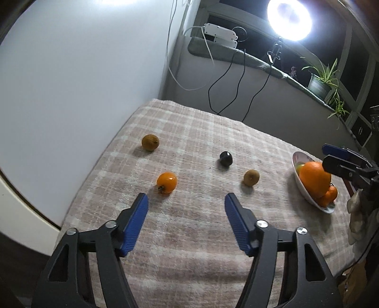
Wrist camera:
far object the ledge at (260, 63) vs the plaid cloth at (190, 236): ledge
Distance (the plaid cloth at (190, 236), the white wall at (83, 71)) (centimetres): 22.2
measured depth of the white wall at (83, 71) (centimetres): 11.0
nearer item, the surface at (103, 97) vs the surface at (275, 109): surface at (103, 97)
